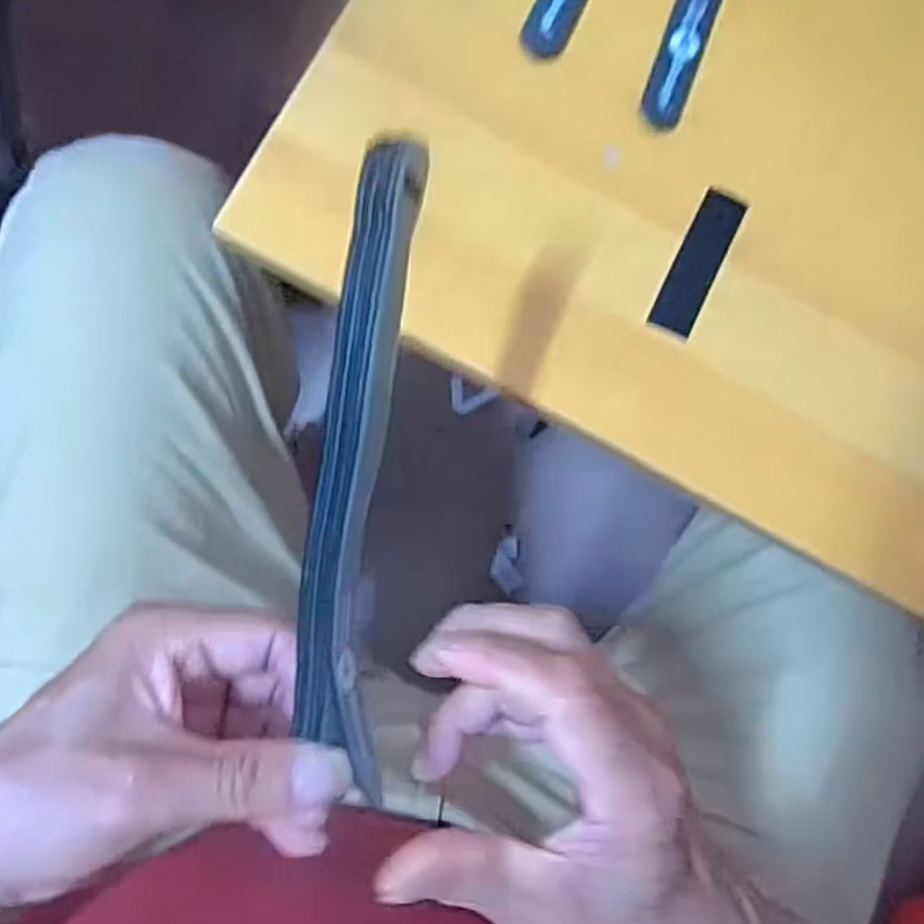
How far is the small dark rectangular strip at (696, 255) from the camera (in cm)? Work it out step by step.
Endpoints: (729, 194), (665, 333)
Actual size ≈ 6.6 cm
Apparent size = √((729 − 665)² + (333 − 194)²) = 153 px
Focal length ≈ 840 px
Depth = focal length × actual size / apparent size = 840 × 6.6 / 153 = 36.2 cm
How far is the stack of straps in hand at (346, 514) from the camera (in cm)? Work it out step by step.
Endpoints: (405, 137), (359, 789)
Actual size ≈ 19.5 cm
Apparent size = √((405 − 359)² + (789 − 137)²) = 654 px
Depth = focal length × actual size / apparent size = 840 × 19.5 / 654 = 25.0 cm
